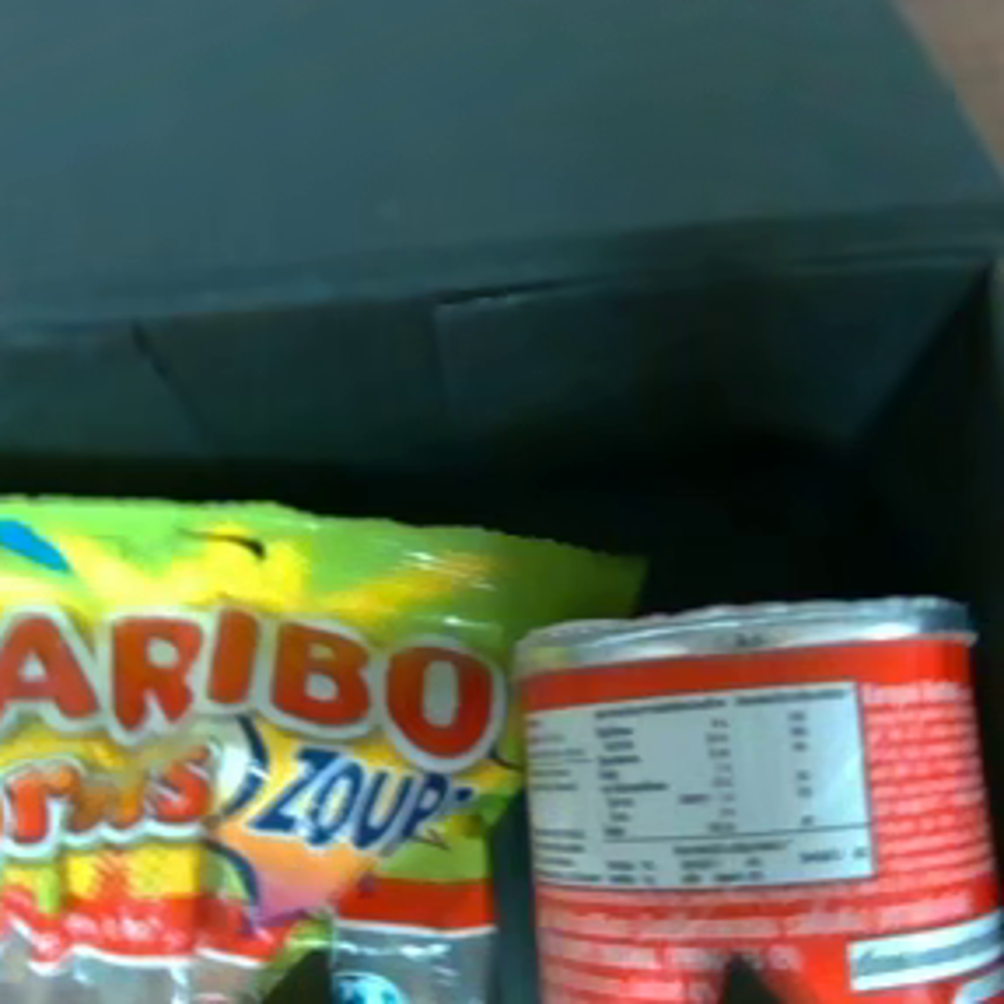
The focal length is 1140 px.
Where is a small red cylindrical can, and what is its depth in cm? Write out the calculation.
Location: (760, 813)
Endpoints: (541, 942), (1002, 910)
Span in the image = √((1002 - 541)² + (942 - 910)²) = 462 px
True span ≈ 6.1 cm
Distance from the camera = focal length × true span / span in the image = 1140 × 6.1 / 462 = 15.1 cm
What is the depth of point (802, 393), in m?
0.186
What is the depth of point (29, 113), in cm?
17.3
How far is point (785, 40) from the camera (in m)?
0.175
